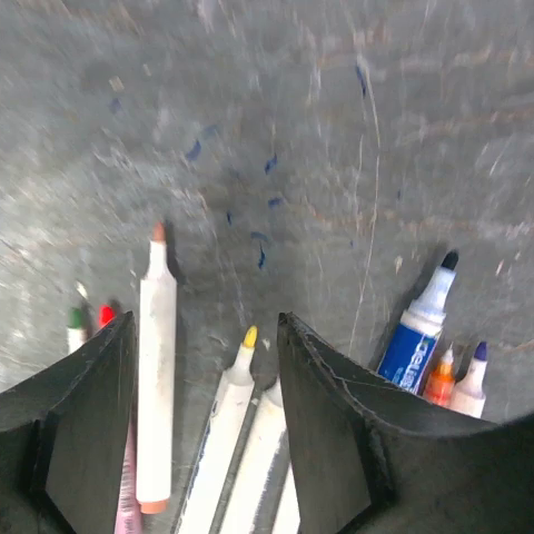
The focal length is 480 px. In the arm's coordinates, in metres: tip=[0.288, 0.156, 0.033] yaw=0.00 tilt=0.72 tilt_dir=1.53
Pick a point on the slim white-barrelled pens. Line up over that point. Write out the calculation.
Slim white-barrelled pens: pixel (157, 367)
Where the gripper would land: (205, 299)
Error right in the image ~ -0.018 m
Error up in the image ~ -0.025 m
Image right, in the arm's axes = (cos(yaw), sin(yaw)) = (cos(0.00), sin(0.00)) = (1.000, 0.000)
Image up, in the arm's axes = (-sin(yaw), cos(yaw)) = (0.000, 1.000)
Move = error right * image right + error up * image up = -0.018 * (1.000, 0.000) + (-0.025) * (0.000, 1.000) = (-0.018, -0.025) m
Goal = tip + move = (0.288, 0.156) + (-0.018, -0.025) = (0.270, 0.131) m
Length of the move = sqrt((-0.018)**2 + (-0.025)**2) = 0.031 m
Lined up to begin with (within 0.02 m)? 0.031 >= 0.02, so no
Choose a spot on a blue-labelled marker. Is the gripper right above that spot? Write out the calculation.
Blue-labelled marker: pixel (414, 339)
Where the gripper would land: (205, 299)
Error right in the image ~ 0.074 m
Error up in the image ~ -0.013 m
Image right, in the arm's axes = (cos(yaw), sin(yaw)) = (cos(0.00), sin(0.00)) = (1.000, 0.000)
Image up, in the arm's axes = (-sin(yaw), cos(yaw)) = (0.000, 1.000)
Move = error right * image right + error up * image up = 0.074 * (1.000, 0.000) + (-0.013) * (0.000, 1.000) = (0.074, -0.013) m
Goal = tip + move = (0.288, 0.156) + (0.074, -0.013) = (0.362, 0.143) m
Length of the move = sqrt(0.074**2 + (-0.013)**2) = 0.075 m
Lined up (within 0.02 m)? 0.075 >= 0.02, so no
